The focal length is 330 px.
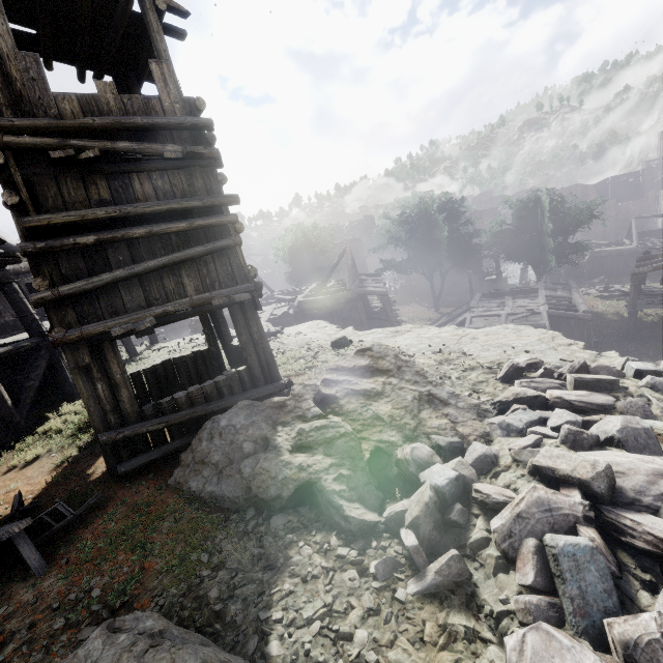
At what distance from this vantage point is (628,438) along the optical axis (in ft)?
13.3

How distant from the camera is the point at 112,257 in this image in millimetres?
6020

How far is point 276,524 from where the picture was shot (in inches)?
179

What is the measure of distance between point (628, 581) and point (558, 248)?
35.4m

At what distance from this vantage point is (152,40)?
21.0 ft

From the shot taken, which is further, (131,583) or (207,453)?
(207,453)

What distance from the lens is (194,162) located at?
21.9 ft

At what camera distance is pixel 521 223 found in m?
31.5

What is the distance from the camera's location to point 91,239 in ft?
18.7

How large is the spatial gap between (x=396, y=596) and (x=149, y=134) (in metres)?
8.13

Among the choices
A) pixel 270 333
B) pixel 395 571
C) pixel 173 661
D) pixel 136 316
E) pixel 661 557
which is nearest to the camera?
pixel 173 661

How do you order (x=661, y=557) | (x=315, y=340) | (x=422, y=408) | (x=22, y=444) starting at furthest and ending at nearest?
(x=315, y=340) → (x=22, y=444) → (x=422, y=408) → (x=661, y=557)

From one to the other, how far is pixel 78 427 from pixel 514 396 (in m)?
10.6

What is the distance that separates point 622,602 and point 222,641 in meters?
3.63

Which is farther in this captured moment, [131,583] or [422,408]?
[422,408]

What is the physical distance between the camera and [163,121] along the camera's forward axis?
20.4 feet

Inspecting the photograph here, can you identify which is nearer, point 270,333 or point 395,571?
point 395,571

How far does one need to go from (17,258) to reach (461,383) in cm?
1390

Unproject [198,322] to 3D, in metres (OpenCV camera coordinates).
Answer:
(-11.28, -0.75, 28.08)

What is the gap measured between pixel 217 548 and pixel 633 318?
28.8m

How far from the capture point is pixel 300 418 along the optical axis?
5.71 meters

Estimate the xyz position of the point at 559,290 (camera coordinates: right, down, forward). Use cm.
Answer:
(1784, -320, 2589)

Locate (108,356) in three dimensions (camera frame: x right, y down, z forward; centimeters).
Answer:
(-414, 47, 615)
